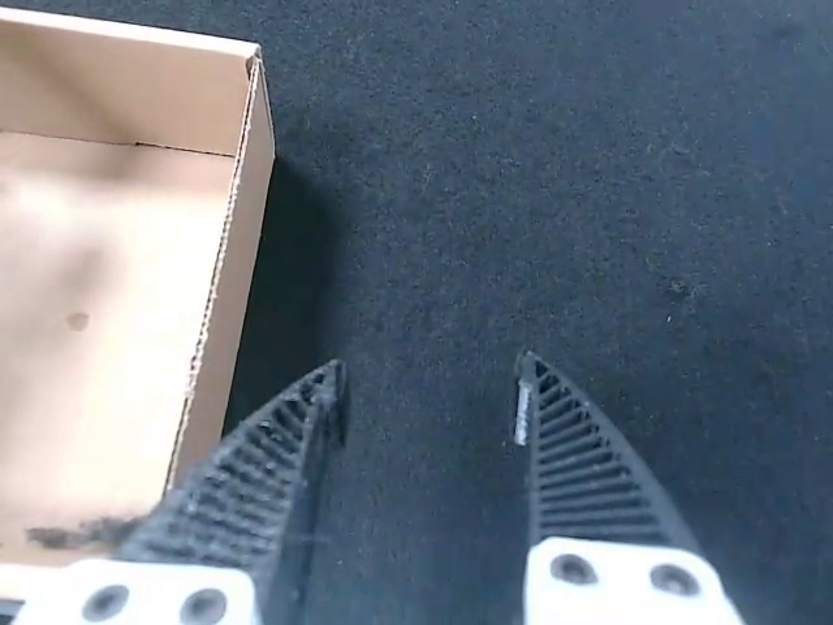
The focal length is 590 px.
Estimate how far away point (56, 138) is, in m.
0.217
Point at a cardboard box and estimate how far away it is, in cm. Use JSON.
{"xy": [137, 142], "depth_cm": 21.7}
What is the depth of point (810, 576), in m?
0.177
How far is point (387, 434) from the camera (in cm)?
18.6
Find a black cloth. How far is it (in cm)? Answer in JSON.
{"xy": [588, 182], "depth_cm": 22.9}
